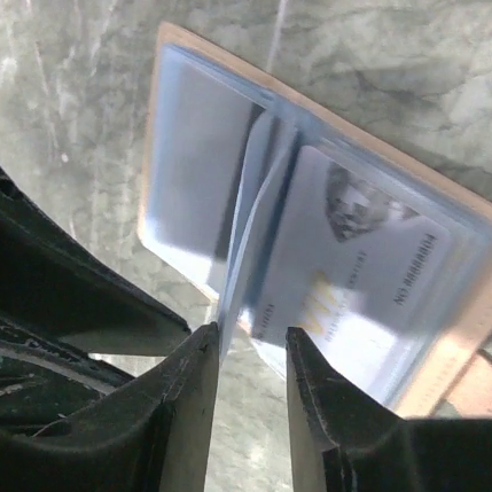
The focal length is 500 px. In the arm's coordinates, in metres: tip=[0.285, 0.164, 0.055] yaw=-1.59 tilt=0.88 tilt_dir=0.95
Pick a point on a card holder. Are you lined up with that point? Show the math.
Card holder: pixel (319, 232)
Spot straight below the gripper: (328, 296)
Error right in the picture: about -0.005 m
Error up in the picture: about 0.022 m
Picture right, in the arm's axes = (cos(yaw), sin(yaw)) = (cos(-1.59), sin(-1.59)) = (-0.019, -1.000)
Picture up, in the arm's axes = (-sin(yaw), cos(yaw)) = (1.000, -0.019)
Move = error right * picture right + error up * picture up = -0.005 * (-0.019, -1.000) + 0.022 * (1.000, -0.019) = (0.022, 0.005) m
Goal = tip + move = (0.285, 0.164) + (0.022, 0.005) = (0.307, 0.169) m
Distance to move = sqrt(0.022^2 + 0.005^2) = 0.023 m
Lined up (within 0.02 m)? 0.023 >= 0.02, so no
